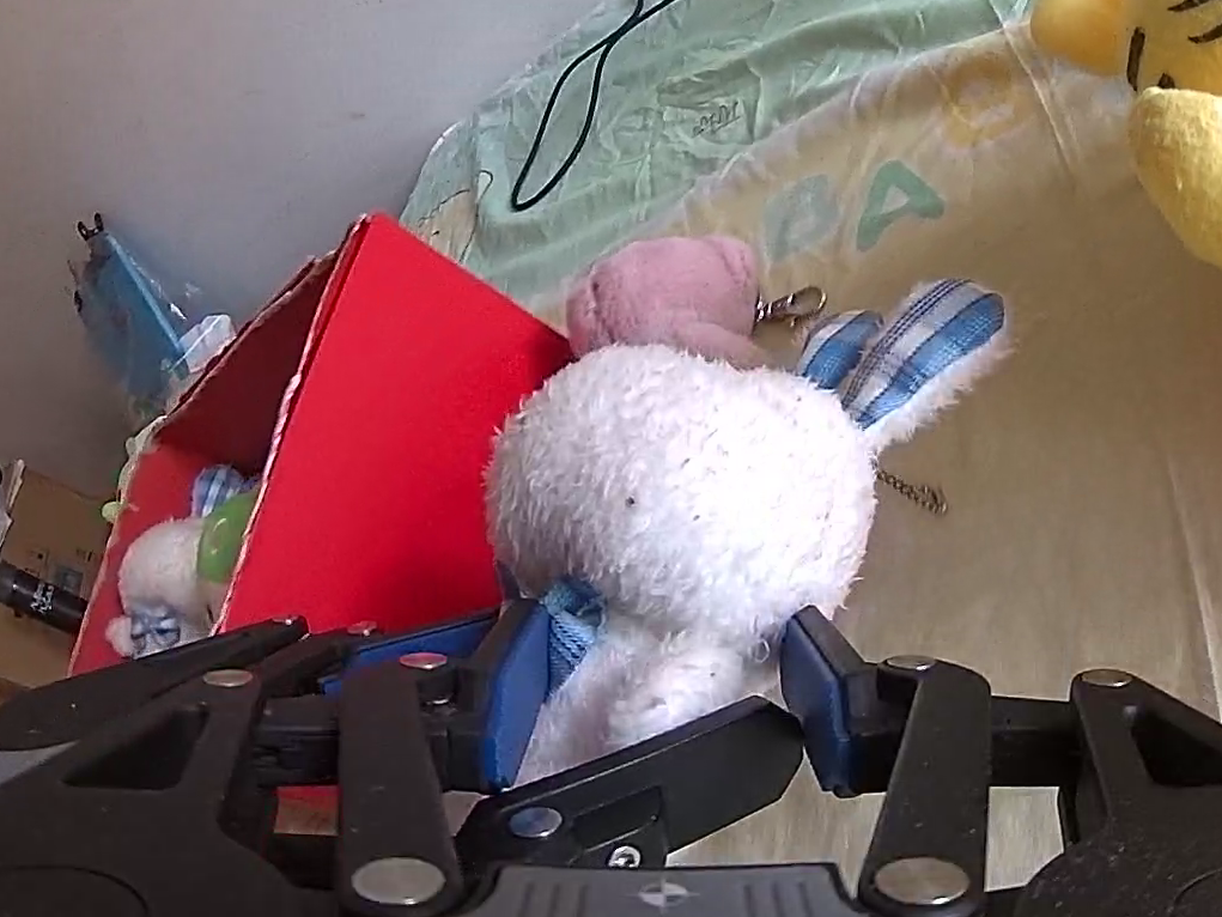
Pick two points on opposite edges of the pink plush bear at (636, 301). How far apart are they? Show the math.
Actual size: about 6.5 cm
Endpoints: (567, 301), (757, 301)
Size in pixels = 757 - 567 = 190 px
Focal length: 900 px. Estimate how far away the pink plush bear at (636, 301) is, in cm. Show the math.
Depth = focal length * actual size / size in pixels = 900 * 6.5 / 190 = 30.8 cm
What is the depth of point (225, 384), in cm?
40.8
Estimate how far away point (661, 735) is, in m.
0.112
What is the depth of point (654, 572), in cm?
12.9
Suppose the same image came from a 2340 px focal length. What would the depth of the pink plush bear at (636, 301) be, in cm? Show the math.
Depth = focal length * actual size / size in pixels = 2340 * 6.5 / 190 = 80.1 cm
